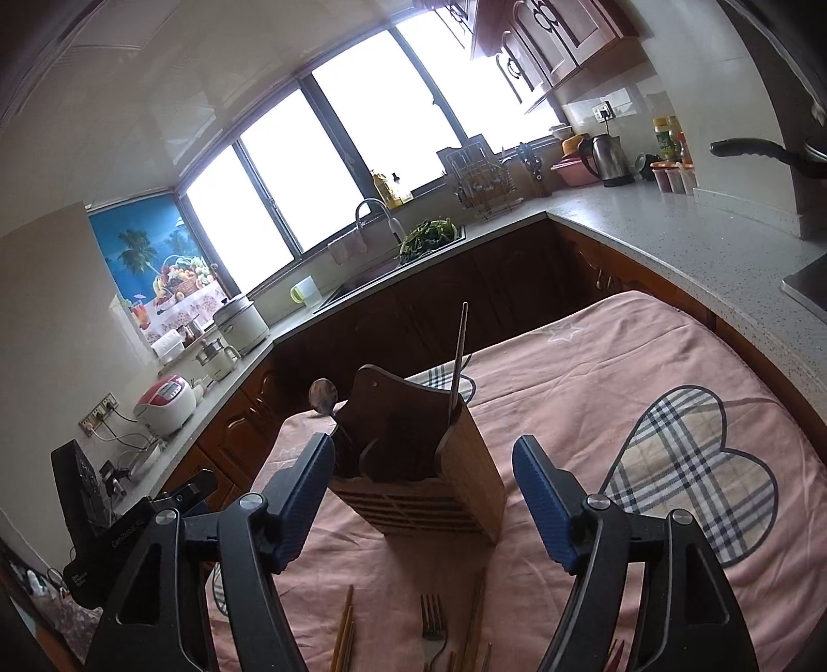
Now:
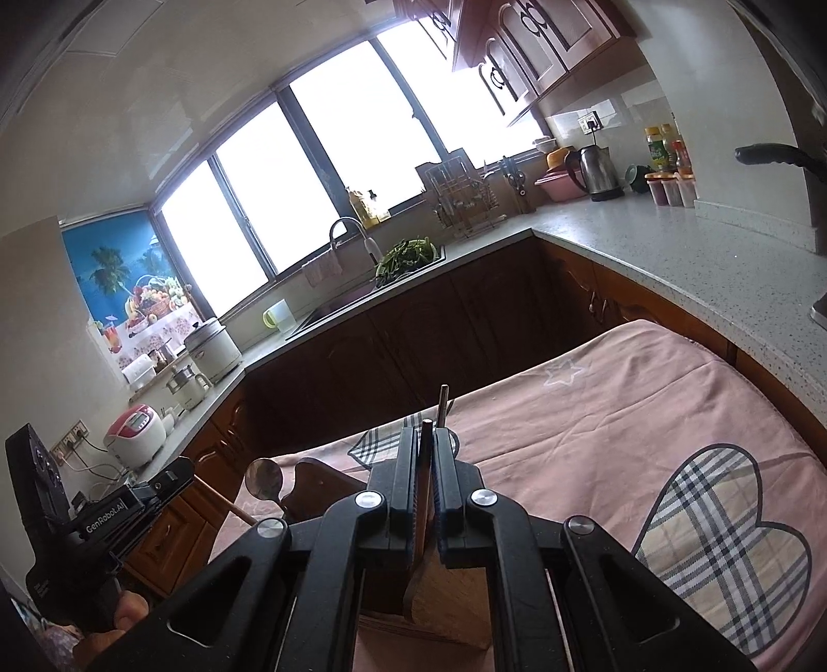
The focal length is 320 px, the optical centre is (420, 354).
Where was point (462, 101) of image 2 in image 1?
[480, 88]
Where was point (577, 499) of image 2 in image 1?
[569, 424]
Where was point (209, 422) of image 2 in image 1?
[239, 390]
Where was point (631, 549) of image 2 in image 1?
[612, 463]
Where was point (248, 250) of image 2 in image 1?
[274, 230]
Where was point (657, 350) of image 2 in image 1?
[644, 314]
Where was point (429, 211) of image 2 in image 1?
[450, 193]
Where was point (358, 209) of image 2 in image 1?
[382, 190]
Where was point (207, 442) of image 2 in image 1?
[236, 409]
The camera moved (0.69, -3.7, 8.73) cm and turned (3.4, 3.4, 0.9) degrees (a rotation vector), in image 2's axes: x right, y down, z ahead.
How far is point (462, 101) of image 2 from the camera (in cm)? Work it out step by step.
Match in image 1: (480, 88)
Lens distortion: too large to triangulate
Depth by eye ≈ 141.9 cm
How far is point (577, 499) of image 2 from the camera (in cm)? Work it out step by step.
Match in image 1: (569, 424)
Lens distortion: too large to triangulate
Depth by eye ≈ 25.0 cm
